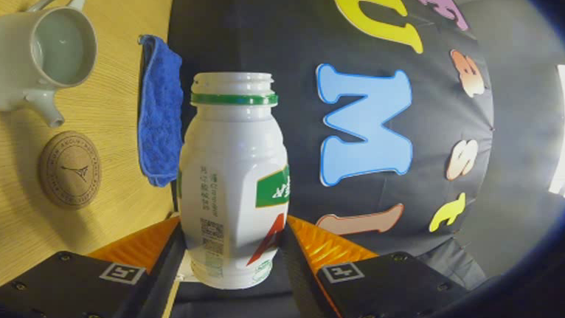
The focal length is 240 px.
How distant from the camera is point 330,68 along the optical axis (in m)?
0.473

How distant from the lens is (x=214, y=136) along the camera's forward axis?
0.091 m

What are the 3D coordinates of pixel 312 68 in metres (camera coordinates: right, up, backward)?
(0.074, 0.224, -0.487)

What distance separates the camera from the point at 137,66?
254mm

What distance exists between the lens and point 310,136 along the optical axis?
528 millimetres

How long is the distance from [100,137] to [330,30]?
1.715 feet

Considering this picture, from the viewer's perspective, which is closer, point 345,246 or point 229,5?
point 345,246

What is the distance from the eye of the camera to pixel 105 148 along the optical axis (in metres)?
0.194

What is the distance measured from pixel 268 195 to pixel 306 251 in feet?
0.119

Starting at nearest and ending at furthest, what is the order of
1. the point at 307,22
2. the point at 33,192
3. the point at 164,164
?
the point at 33,192 < the point at 164,164 < the point at 307,22

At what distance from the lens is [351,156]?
1.816 ft

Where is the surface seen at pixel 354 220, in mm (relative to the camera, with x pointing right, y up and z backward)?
(203, -191, -609)

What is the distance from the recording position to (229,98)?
0.287 ft

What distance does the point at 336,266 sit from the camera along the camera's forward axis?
8.4 centimetres

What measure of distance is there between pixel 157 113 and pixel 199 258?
0.886ft

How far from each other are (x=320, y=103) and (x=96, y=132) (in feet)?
1.437

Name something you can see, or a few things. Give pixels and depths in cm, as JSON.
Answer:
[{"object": "bottle", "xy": [233, 173], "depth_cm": 9.2}]

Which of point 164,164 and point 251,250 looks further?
point 164,164
